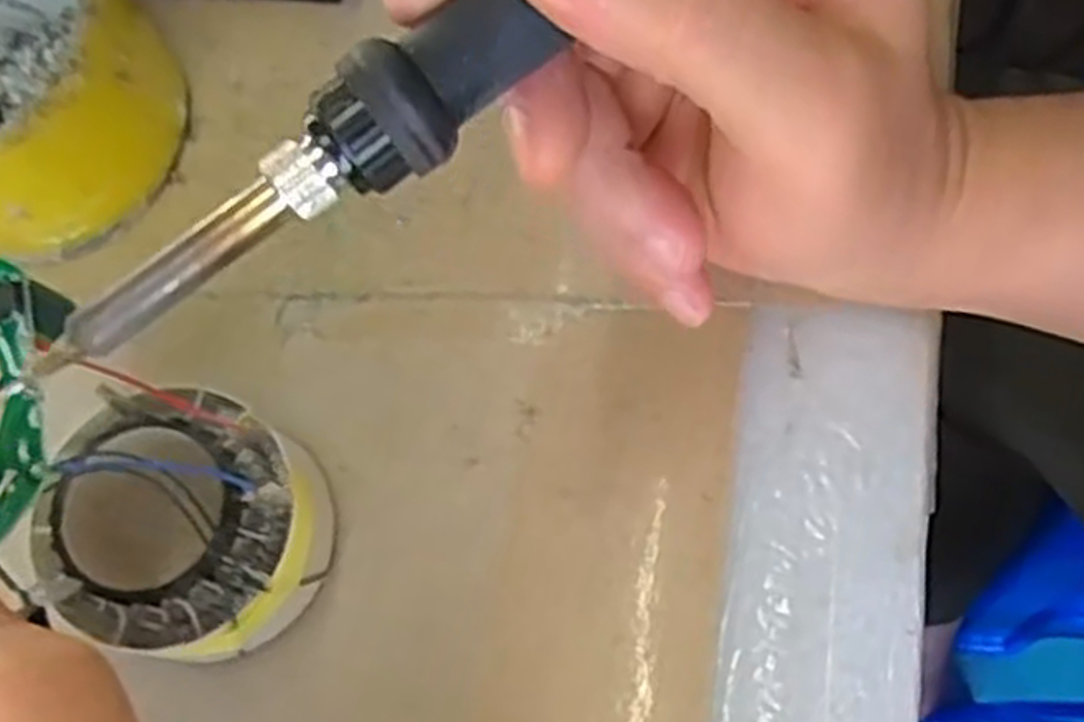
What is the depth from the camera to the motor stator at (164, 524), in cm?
27.4
